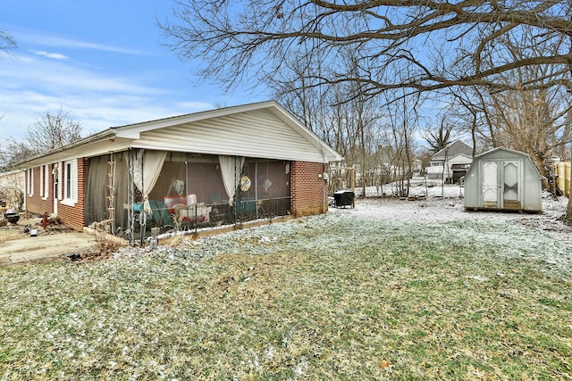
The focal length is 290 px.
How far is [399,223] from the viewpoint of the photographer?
31.6 ft

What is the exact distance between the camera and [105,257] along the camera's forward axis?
218 inches

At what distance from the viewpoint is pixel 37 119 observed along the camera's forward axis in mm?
23688

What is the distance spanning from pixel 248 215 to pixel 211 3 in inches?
234

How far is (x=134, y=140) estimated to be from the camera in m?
6.19

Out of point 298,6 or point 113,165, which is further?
point 113,165

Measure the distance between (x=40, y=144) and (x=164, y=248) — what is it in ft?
84.7

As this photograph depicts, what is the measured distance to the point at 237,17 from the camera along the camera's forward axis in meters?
5.20

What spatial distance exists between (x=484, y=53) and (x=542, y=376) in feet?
21.7

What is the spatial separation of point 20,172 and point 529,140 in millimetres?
28356

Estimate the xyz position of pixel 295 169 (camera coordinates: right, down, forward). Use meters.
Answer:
(0.35, -0.76, 10.62)

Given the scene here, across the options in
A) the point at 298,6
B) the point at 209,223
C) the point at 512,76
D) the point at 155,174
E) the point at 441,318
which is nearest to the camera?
the point at 441,318

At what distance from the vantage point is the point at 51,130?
24.3 m

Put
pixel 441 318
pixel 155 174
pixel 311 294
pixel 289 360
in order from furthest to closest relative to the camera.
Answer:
1. pixel 155 174
2. pixel 311 294
3. pixel 441 318
4. pixel 289 360

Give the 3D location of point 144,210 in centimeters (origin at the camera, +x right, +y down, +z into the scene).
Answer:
(-318, 44, 646)

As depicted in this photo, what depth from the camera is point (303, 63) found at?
598 centimetres

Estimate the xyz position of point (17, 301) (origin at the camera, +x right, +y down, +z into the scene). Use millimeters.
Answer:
(-3318, 1369, 3555)

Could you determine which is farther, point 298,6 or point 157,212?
point 157,212

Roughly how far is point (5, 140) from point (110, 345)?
29877 mm

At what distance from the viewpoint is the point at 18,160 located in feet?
76.2

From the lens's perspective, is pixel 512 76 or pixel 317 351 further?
pixel 512 76

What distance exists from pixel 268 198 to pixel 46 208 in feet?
28.6

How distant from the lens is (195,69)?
5582mm
